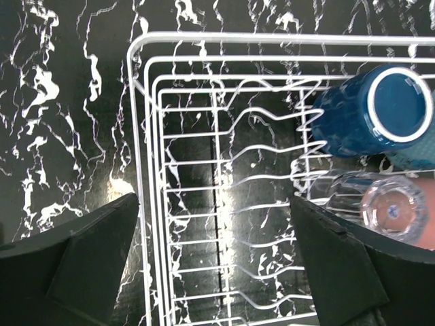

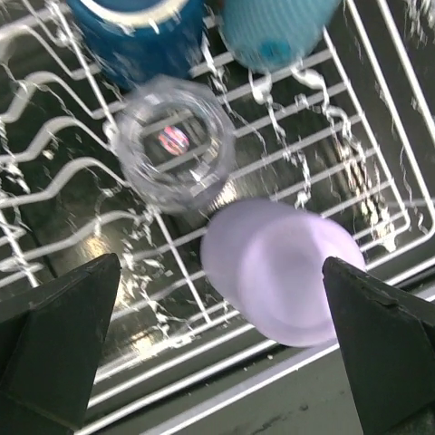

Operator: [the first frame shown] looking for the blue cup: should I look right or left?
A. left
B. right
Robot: B.
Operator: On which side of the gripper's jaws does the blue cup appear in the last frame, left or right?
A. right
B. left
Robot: B.
